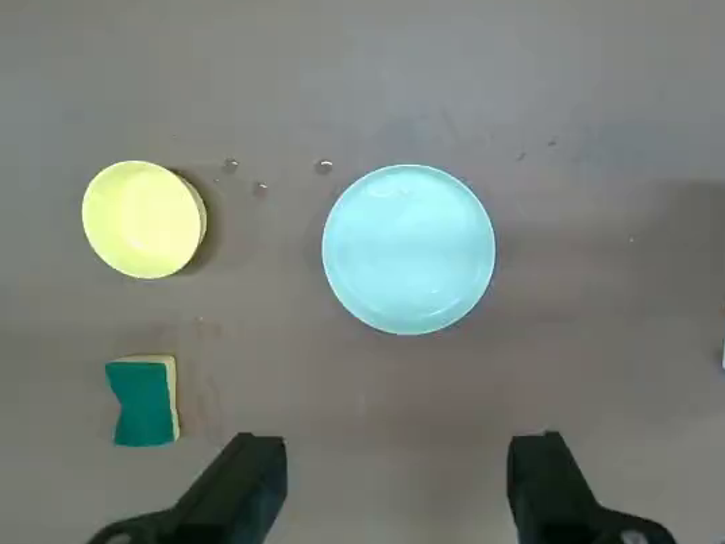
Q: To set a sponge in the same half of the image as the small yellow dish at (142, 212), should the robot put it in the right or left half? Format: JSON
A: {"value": "left"}
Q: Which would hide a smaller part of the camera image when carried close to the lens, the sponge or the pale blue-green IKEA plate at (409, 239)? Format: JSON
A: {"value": "the sponge"}
